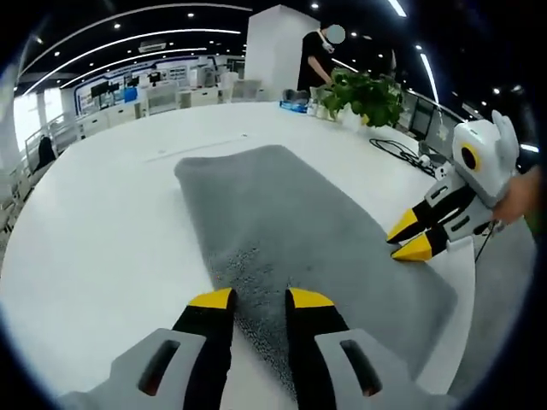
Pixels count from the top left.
The spot at (385, 178) appears at a camera distance of 34.7 cm.
In this image, the depth of the spot at (262, 163) is roughly 25.2 cm.
The camera sees the spot at (256, 56) at a depth of 264.9 cm.
Comparing the spot at (408, 182) and the spot at (223, 254), the smaller distance from the camera belongs to the spot at (223, 254).
Relative to the camera, the spot at (386, 321) sits at a depth of 10.1 cm.
